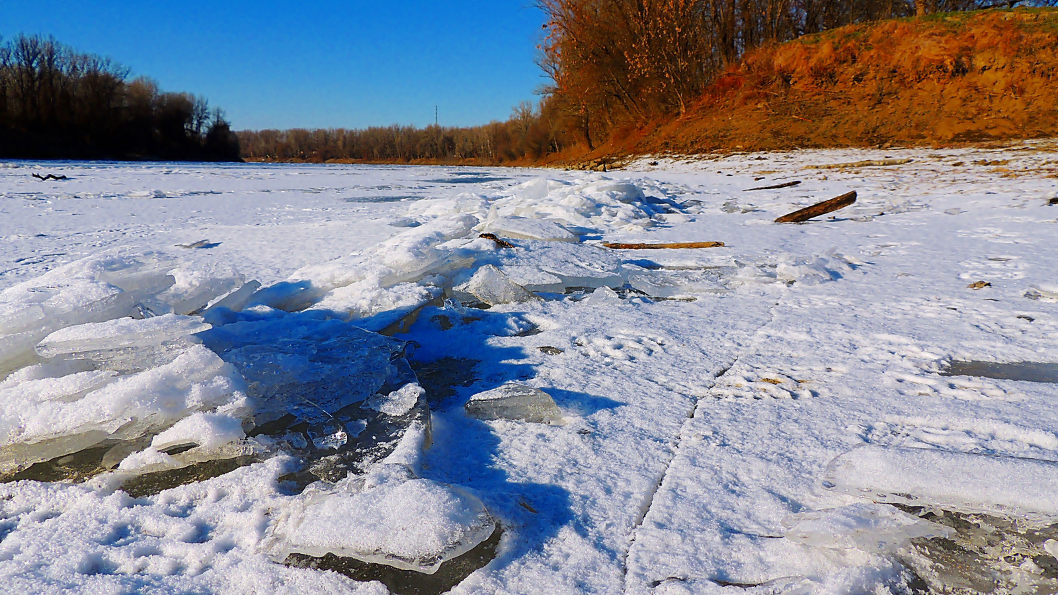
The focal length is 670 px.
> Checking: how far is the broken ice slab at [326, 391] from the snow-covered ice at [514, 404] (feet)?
approx. 2.8 ft
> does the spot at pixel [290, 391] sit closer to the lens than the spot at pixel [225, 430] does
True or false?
false
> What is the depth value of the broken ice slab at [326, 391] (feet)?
approx. 10.0 ft
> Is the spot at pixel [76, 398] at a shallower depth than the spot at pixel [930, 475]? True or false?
false
